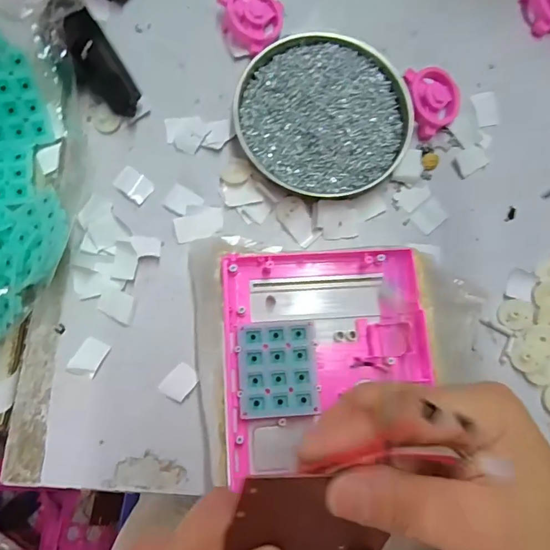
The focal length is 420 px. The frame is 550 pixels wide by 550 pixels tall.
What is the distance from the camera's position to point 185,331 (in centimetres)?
31.5

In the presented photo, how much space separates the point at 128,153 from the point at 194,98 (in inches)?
2.82

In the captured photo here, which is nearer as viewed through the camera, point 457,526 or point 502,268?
point 457,526

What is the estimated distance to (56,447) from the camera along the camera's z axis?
295 millimetres

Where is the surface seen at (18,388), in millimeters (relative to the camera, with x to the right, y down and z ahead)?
(-181, 80, 300)

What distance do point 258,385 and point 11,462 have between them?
18.0 cm

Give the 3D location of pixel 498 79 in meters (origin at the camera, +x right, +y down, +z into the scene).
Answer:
(0.195, -0.170, 0.370)

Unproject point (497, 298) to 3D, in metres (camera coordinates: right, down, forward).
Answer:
(0.176, 0.018, 0.336)

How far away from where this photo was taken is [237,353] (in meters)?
0.28

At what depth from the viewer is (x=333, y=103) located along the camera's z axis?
337 mm

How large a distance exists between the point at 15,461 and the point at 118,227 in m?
0.18

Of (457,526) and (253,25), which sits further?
(253,25)

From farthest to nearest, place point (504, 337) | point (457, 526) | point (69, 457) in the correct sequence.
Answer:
point (504, 337) → point (69, 457) → point (457, 526)

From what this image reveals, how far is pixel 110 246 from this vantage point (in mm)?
323

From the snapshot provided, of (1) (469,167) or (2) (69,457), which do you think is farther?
(1) (469,167)

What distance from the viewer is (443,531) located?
0.15 metres

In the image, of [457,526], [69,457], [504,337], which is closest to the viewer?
[457,526]

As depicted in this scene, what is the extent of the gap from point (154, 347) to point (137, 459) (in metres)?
0.08

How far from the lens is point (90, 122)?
0.34 m

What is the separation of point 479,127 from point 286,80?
169 millimetres

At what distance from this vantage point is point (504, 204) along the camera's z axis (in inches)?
13.93

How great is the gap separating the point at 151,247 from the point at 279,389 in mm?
142

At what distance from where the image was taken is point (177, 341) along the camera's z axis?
0.31m
